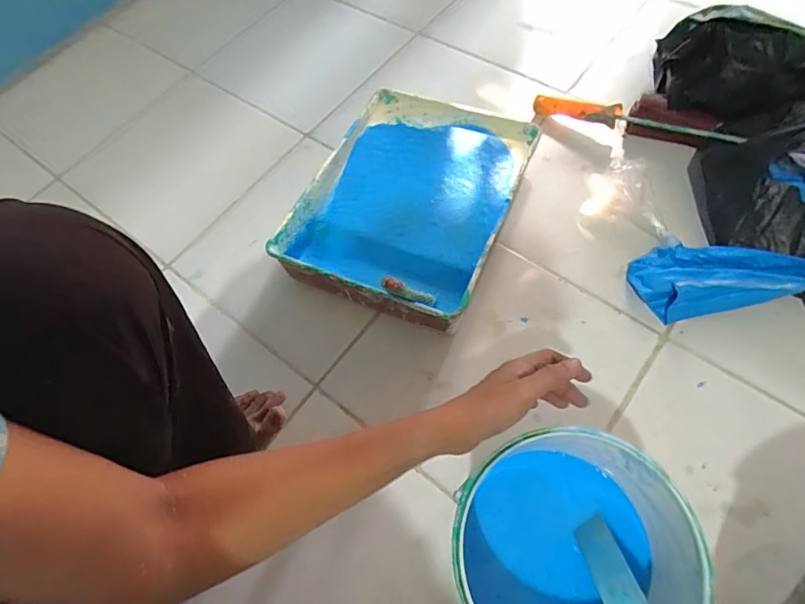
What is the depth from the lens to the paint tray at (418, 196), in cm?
67.4
